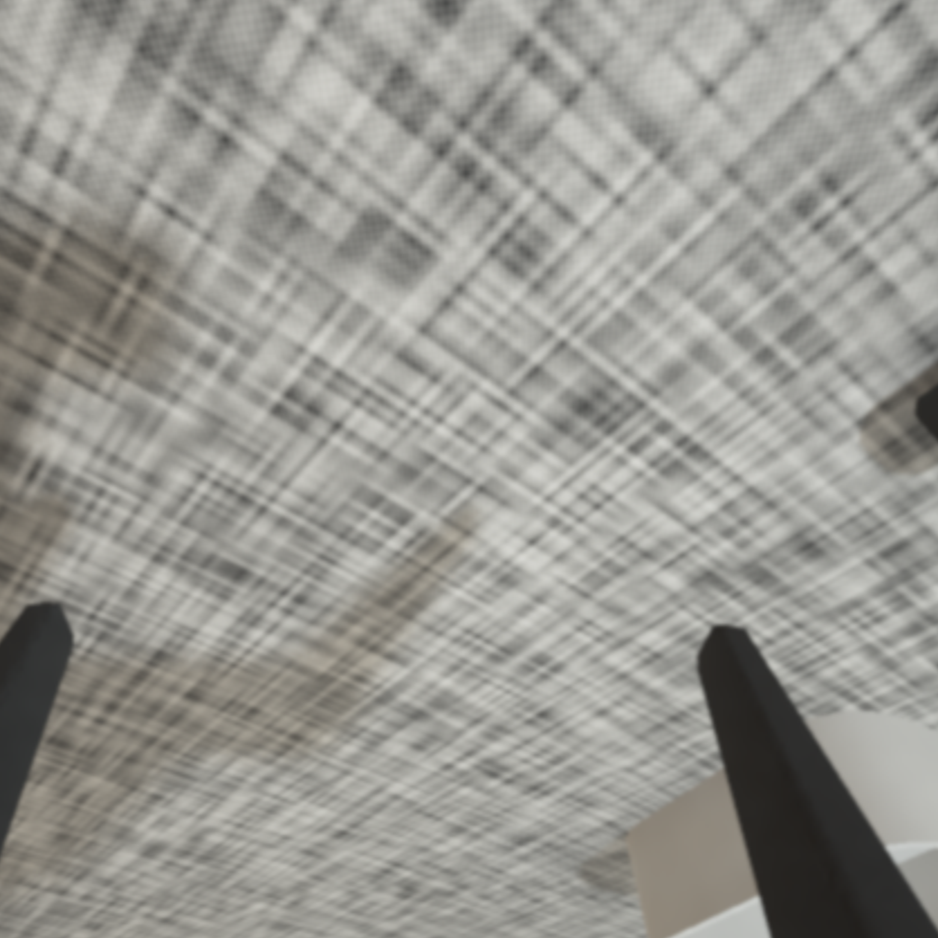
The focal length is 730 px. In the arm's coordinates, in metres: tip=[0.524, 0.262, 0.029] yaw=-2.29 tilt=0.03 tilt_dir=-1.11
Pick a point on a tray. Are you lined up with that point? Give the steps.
Tray: pixel (907, 808)
Spot straight below the gripper: (392, 372)
Offset right in the image ~ 0.182 m
Offset up in the image ~ -0.146 m
Image right, in the arm's axes = (cos(yaw), sin(yaw)) = (cos(-2.29), sin(-2.29)) = (-0.659, -0.752)
Image up, in the arm's axes = (-sin(yaw), cos(yaw)) = (0.752, -0.659)
Move = offset right * image right + offset up * image up = 0.182 * (-0.659, -0.752) + (-0.146) * (0.752, -0.659) = (-0.230, -0.041) m
New position = tip + move = (0.524, 0.262) + (-0.230, -0.041) = (0.294, 0.221) m
Distance to move = sqrt((-0.230)**2 + (-0.041)**2) = 0.234 m
Lined up (within 0.02 m)? 0.234 >= 0.02, so no
